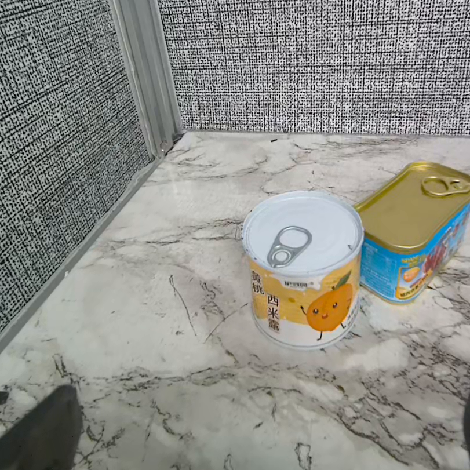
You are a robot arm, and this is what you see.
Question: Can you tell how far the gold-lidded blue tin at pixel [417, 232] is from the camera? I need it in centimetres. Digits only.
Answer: 24.3

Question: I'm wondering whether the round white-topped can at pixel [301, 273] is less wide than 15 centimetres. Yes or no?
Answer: Yes.

